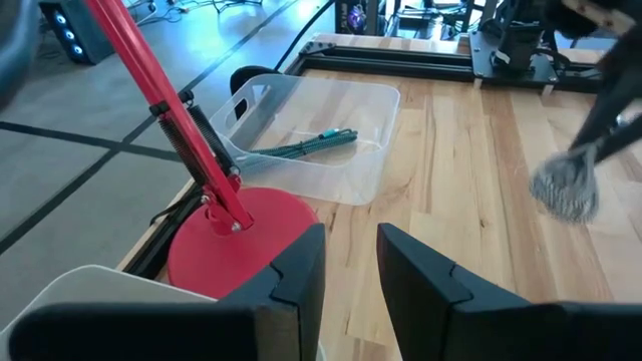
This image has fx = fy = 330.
- camera-to-point [293, 306] distance: 0.06 m
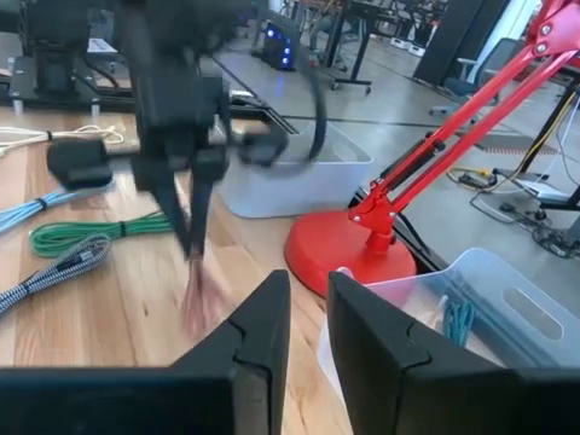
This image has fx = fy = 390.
- camera-to-point [331, 172] distance: 0.48 m
